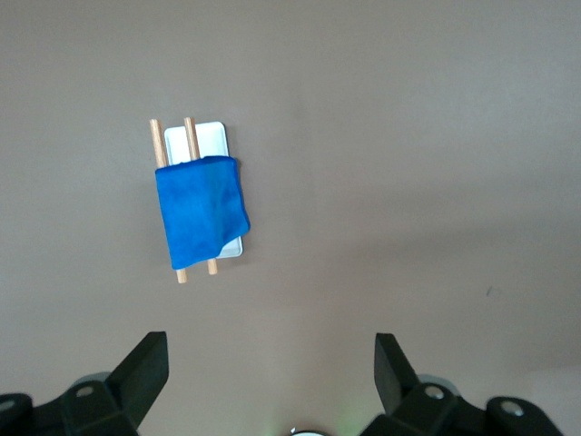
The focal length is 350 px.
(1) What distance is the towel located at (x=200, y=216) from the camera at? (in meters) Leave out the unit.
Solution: 0.528
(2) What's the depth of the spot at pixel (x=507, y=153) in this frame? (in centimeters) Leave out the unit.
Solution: 61.4
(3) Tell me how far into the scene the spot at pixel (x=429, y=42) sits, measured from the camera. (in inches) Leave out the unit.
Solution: 23.3
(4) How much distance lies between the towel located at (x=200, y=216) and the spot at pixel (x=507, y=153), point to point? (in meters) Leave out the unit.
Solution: 0.535
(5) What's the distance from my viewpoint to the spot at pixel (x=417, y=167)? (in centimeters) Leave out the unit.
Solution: 62.2
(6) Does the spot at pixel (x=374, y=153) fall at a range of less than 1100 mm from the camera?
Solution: Yes
